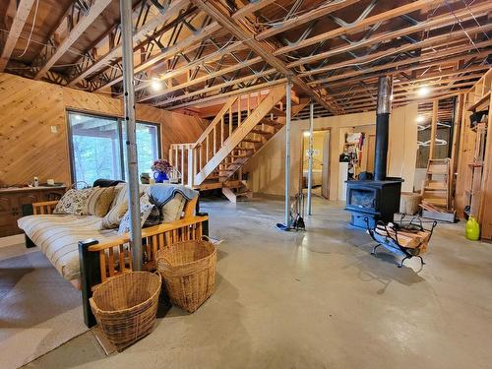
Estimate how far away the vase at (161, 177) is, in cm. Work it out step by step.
Opposite edges: (153, 177), (168, 177)
Actual size ≈ 24.7 cm
Size in the image = 168 − 153 = 15 px
Focal length ≈ 230 px
Distance = focal length × actual size ÷ size in the image = 230 × 24.7 ÷ 15 = 378.7 cm
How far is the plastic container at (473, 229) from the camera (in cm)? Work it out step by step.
Opposite edges: (471, 215), (470, 240)
Actual size ≈ 36.5 cm
Size in the image = √((471 − 470)² + (240 − 215)²) = 25 px
Distance = focal length × actual size ÷ size in the image = 230 × 36.5 ÷ 25 = 335.8 cm
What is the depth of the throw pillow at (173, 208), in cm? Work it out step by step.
Opposite edges: (161, 222), (185, 199)
Actual size ≈ 34.0 cm
Size in the image = √((185 − 161)² + (222 − 199)²) = 33 px
Distance = focal length × actual size ÷ size in the image = 230 × 34.0 ÷ 33 = 237.0 cm
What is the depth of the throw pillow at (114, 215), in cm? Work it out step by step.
Opposite edges: (127, 199), (103, 228)
Actual size ≈ 40.5 cm
Size in the image = √((127 − 103)² + (228 − 199)²) = 38 px
Distance = focal length × actual size ÷ size in the image = 230 × 40.5 ÷ 38 = 245.1 cm
